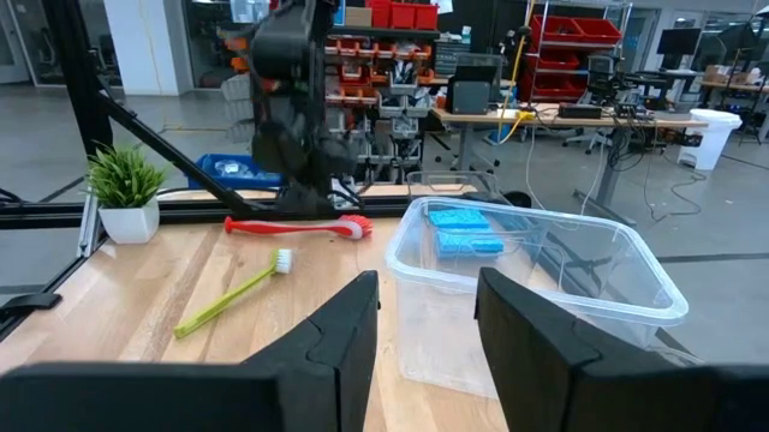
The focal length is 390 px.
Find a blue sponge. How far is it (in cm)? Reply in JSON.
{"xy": [463, 217], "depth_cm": 49.8}
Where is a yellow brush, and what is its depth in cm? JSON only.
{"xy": [281, 253], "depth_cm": 58.6}
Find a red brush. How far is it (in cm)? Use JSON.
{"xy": [353, 227], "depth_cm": 68.5}
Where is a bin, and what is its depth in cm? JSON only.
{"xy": [703, 155], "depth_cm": 382.0}
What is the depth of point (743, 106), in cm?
513.5
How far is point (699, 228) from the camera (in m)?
2.830
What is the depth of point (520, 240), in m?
0.500
